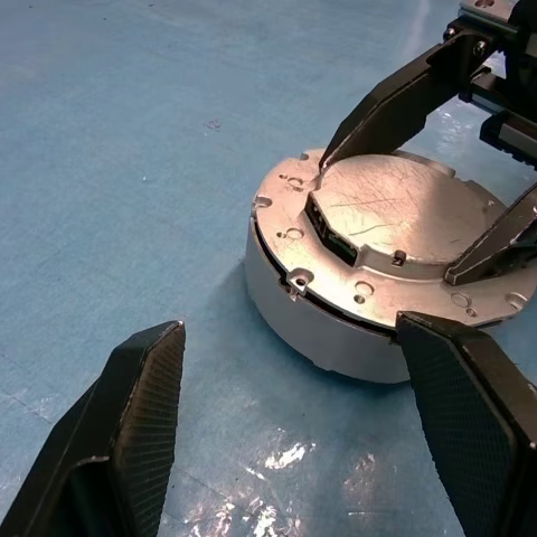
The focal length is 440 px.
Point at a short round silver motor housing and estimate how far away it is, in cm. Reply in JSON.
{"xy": [355, 241], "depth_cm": 12.8}
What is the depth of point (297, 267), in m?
0.127
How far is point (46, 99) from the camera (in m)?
0.237
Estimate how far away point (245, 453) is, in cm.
12.0
